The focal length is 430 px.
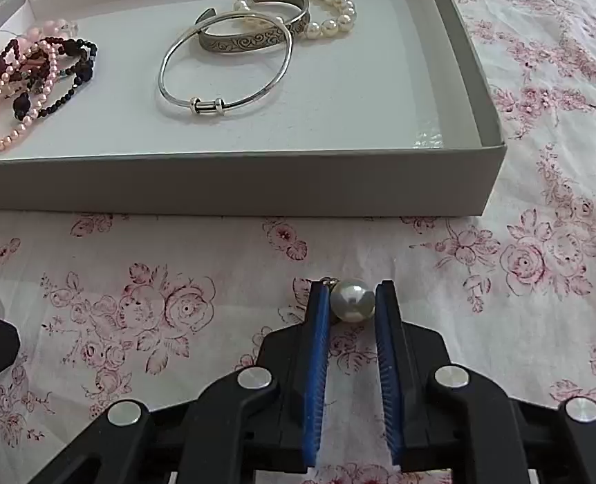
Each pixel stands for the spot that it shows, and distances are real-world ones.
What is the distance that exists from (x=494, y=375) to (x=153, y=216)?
12.9 centimetres

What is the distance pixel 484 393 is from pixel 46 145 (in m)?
0.213

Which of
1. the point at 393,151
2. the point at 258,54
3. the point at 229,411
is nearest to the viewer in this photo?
the point at 229,411

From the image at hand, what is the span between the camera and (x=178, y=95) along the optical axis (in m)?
0.194

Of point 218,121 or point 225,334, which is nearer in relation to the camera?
point 225,334

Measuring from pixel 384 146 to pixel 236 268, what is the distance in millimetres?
75

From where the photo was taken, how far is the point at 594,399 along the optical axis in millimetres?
101

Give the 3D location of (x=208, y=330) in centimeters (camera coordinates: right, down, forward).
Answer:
(-2.8, 2.8, 13.0)

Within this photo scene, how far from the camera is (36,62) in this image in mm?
210

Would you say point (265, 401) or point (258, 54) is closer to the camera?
point (265, 401)

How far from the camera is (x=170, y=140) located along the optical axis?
177 mm

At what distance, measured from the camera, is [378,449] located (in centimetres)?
10.6

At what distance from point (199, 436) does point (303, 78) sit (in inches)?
6.60

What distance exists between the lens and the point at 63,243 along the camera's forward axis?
0.153 m

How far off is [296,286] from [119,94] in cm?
14.5

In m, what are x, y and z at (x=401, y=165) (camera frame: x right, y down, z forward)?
(0.030, -0.022, 0.120)

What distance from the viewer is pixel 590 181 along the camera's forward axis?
144 millimetres

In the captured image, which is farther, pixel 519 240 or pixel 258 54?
pixel 258 54

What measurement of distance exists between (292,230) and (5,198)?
12.7 cm

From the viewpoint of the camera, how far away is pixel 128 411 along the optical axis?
7.3 cm

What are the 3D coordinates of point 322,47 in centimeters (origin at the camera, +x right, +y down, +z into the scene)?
(1.1, -10.1, 20.5)

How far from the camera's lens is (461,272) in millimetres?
132

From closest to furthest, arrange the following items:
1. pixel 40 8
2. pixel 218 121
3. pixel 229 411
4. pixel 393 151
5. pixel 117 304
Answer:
1. pixel 229 411
2. pixel 393 151
3. pixel 117 304
4. pixel 218 121
5. pixel 40 8
